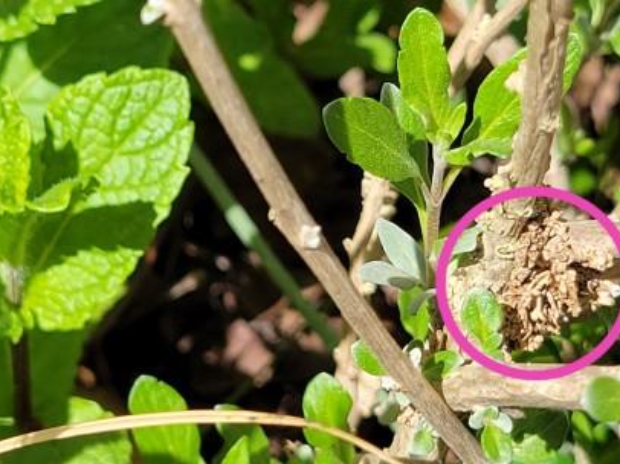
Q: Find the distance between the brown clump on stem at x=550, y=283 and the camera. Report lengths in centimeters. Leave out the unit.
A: 35.0
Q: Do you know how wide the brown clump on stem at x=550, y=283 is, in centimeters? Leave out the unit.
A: 2.3
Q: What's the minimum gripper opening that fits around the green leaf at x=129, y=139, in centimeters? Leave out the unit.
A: 2.7
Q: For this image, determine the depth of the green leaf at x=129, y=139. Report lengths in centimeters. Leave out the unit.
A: 40.4
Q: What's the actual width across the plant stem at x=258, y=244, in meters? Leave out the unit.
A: 0.004
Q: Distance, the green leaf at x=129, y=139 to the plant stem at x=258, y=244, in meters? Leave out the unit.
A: 0.048
